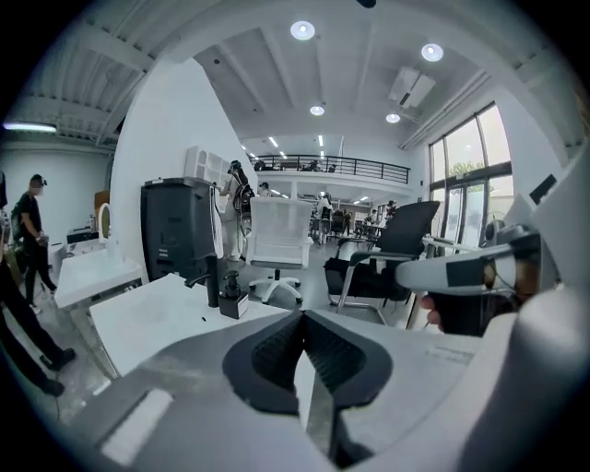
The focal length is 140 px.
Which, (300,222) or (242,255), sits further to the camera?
(242,255)

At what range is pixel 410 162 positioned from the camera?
14.188 ft

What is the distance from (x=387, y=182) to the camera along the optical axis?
465.1cm

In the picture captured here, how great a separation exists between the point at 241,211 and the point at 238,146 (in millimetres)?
2555

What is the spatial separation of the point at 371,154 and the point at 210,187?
5945mm

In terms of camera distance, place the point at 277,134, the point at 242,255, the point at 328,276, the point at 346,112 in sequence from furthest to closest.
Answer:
the point at 277,134, the point at 346,112, the point at 242,255, the point at 328,276

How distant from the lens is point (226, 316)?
0.363 meters

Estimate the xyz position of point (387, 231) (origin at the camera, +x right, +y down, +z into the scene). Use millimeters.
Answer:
(704, -53, 975)

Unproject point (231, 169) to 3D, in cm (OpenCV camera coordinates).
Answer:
(-100.0, -106.4, 188.3)

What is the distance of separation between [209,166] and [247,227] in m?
1.519

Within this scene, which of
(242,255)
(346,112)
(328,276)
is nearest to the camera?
(328,276)

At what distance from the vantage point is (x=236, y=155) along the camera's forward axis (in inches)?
121.90

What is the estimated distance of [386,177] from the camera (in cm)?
481.1

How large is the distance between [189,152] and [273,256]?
2.516 metres

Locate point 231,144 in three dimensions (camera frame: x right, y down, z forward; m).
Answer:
(-1.598, -2.310, 2.834)

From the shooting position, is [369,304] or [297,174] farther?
[297,174]

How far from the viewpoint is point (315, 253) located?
2.728 m

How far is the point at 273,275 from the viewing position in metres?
1.661

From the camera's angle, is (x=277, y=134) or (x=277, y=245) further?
(x=277, y=134)

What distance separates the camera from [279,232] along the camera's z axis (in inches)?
41.17

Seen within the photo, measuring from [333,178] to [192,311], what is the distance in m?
5.709

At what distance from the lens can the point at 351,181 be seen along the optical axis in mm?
5008

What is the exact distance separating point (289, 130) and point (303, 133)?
604 millimetres
